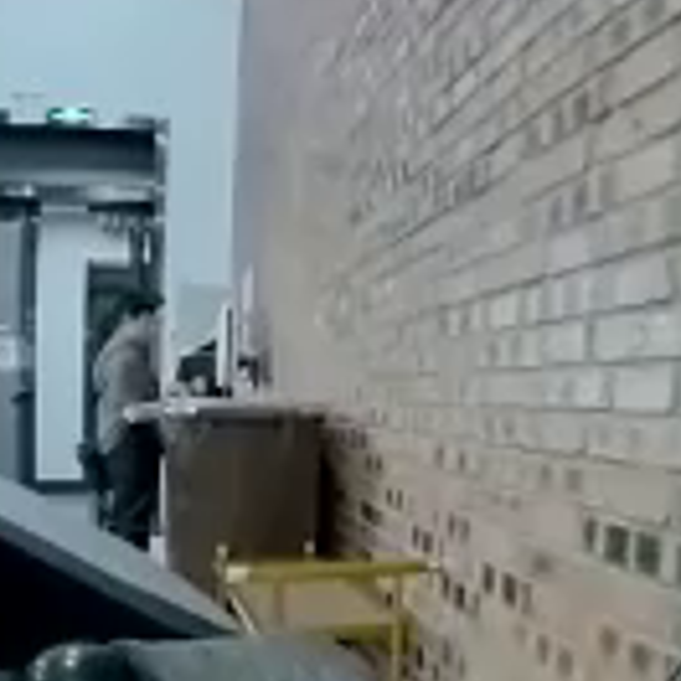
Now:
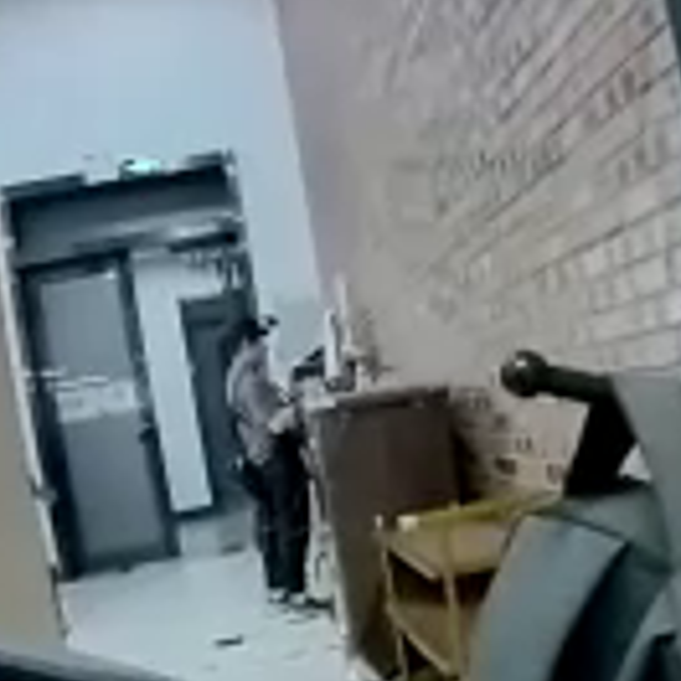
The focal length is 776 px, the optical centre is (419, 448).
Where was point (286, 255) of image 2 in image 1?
[201, 237]
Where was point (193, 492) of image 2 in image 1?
[62, 464]
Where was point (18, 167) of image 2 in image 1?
out of view
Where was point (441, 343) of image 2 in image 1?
[329, 363]
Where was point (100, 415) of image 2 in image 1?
out of view
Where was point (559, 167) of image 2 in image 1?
[485, 195]
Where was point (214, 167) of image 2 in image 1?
[145, 132]
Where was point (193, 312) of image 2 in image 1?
[97, 277]
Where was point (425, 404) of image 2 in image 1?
[297, 429]
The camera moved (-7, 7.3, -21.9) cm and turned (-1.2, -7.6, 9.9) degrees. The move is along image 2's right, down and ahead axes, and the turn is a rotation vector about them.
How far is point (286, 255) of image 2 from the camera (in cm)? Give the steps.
Same point in image 1: (201, 237)
Lens distortion: too large to triangulate
Depth by eye ≈ 523.5 cm
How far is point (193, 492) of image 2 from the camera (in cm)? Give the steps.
Same point in image 1: (62, 464)
Lens distortion: too large to triangulate
Depth by eye ≈ 545.6 cm
